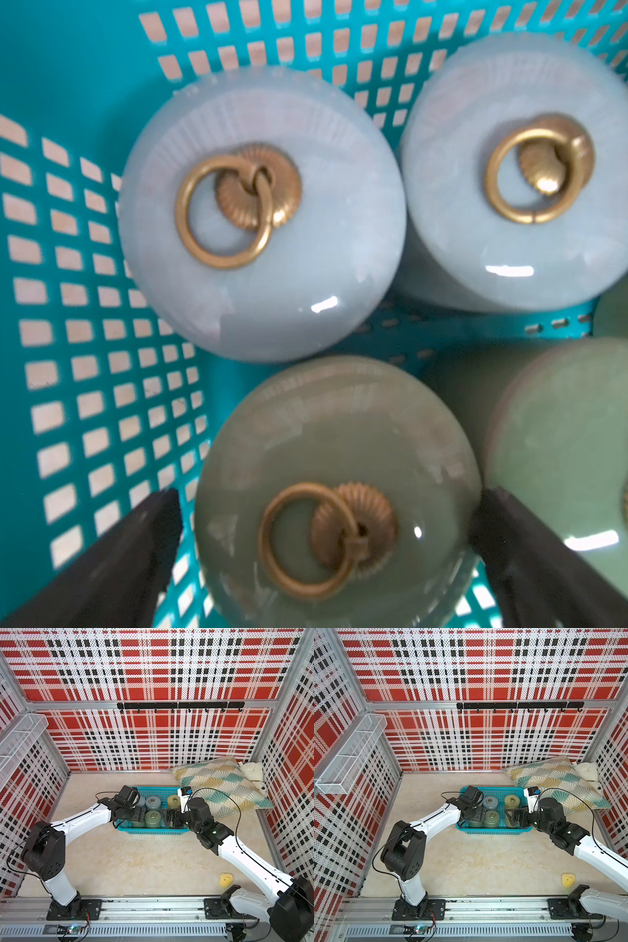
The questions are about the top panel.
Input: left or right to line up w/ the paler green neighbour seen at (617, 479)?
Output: right
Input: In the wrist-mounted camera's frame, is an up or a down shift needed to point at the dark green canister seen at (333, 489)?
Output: up
